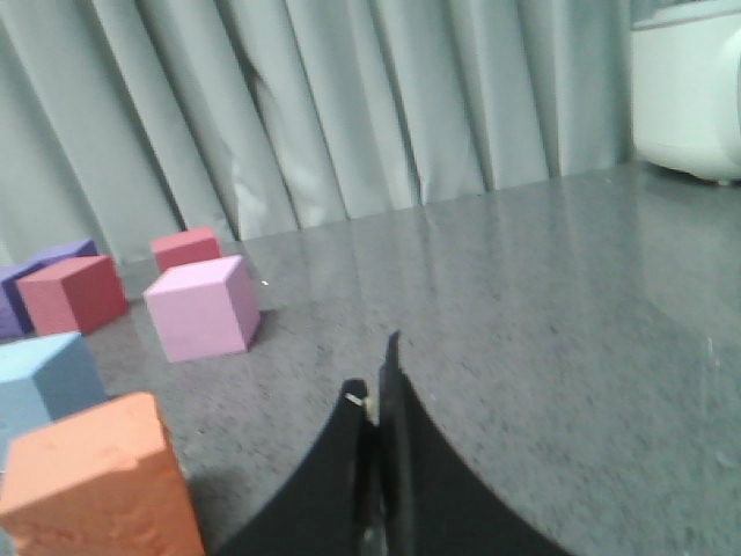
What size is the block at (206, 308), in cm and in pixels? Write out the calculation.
Actual size ≈ 8.3 cm
Edges: (153, 319), (255, 299)
Apparent size = sqrt((255 - 153)^2 + (319 - 299)^2) = 104 px
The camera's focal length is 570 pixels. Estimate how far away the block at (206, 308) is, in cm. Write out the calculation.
Distance = focal length * actual size / apparent size = 570 * 8.3 / 104 = 45.5 cm
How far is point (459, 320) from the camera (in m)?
0.42
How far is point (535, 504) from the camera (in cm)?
24.4
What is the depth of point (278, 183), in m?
0.77
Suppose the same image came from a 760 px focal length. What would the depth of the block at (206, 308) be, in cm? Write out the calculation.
Distance = focal length * actual size / apparent size = 760 * 8.3 / 104 = 60.7 cm
